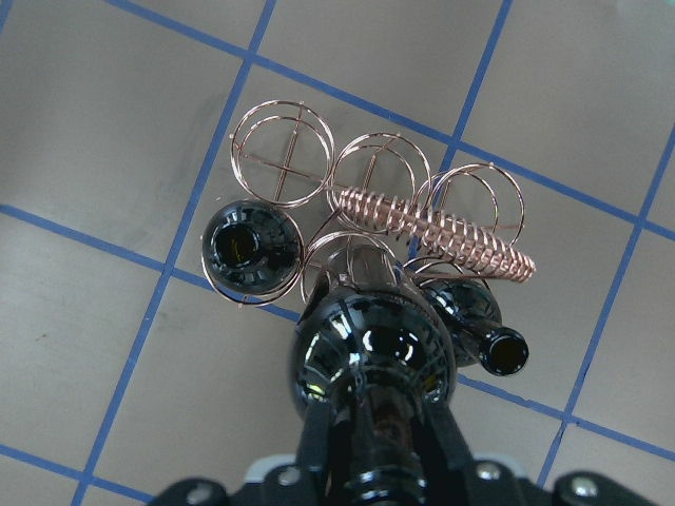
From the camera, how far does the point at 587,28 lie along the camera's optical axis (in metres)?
0.539

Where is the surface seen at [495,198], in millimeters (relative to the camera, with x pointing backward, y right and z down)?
(-536, 166, -56)

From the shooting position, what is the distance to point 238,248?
0.270 m

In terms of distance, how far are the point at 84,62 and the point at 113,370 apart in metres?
0.322

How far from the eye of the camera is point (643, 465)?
1.870 feet

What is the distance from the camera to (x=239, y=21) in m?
0.509

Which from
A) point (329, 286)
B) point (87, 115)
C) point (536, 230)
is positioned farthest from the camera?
point (536, 230)

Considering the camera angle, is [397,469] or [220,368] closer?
[397,469]

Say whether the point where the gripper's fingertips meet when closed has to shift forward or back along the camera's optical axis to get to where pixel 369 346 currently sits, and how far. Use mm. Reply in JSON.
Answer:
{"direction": "forward", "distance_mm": 26}

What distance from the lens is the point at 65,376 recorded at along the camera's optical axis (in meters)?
0.512

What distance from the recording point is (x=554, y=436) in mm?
559

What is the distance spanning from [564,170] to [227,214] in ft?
1.269

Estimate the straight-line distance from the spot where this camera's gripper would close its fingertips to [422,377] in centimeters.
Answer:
3.1

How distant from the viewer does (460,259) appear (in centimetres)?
22.1

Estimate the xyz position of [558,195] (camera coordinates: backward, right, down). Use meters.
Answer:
(-0.545, 0.240, -0.061)

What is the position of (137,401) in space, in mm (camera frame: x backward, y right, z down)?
(-519, -220, 161)

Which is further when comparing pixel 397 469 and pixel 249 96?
pixel 249 96

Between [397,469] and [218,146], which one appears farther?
[218,146]

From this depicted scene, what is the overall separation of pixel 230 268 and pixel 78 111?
0.347 m

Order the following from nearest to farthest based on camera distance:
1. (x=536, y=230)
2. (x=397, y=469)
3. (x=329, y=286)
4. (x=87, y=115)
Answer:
(x=397, y=469), (x=329, y=286), (x=87, y=115), (x=536, y=230)

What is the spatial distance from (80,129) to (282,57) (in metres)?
0.221

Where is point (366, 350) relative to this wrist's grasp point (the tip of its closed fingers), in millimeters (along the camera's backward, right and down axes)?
(-26, -2, -22)

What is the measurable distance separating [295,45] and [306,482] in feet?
1.604

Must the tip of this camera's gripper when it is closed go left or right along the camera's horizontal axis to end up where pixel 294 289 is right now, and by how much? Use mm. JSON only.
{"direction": "left", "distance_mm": 64}

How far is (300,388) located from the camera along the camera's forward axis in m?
0.195

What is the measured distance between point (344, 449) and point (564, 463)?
541 millimetres

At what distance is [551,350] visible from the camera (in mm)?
553
